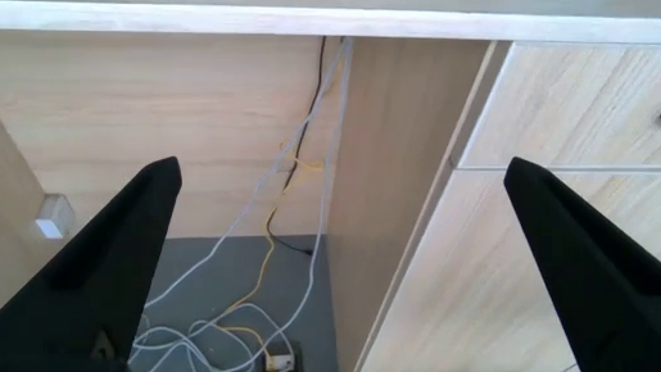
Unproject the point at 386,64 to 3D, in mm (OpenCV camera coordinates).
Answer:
(75, -163, 584)

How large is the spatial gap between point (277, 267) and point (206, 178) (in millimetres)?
316

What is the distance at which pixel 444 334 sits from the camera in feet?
2.21

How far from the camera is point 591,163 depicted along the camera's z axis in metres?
0.46

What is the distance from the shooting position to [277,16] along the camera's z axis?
0.29 meters

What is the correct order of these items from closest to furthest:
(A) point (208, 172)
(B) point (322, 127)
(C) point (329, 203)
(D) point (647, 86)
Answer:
1. (D) point (647, 86)
2. (B) point (322, 127)
3. (A) point (208, 172)
4. (C) point (329, 203)

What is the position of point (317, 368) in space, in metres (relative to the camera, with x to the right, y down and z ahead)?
(-0.034, 0.445, 1.034)

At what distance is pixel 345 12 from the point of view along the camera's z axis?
0.30 meters

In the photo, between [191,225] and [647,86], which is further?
[191,225]

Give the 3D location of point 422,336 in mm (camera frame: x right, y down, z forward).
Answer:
(143, 238, 678)

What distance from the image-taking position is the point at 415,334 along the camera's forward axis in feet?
2.19

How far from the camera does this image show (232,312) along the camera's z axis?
1091 mm

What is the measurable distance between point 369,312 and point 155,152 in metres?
0.61

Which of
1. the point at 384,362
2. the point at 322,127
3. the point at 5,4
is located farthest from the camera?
the point at 322,127

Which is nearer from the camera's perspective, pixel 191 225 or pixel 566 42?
pixel 566 42

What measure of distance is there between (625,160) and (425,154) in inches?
8.14

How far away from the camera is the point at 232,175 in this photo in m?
1.05

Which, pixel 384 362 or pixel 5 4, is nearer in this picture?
pixel 5 4

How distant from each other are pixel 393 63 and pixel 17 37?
68.9 centimetres

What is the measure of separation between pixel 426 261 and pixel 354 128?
1.158 feet

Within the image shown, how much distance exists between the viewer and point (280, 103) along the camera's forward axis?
2.932 feet

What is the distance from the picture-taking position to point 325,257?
1203 millimetres
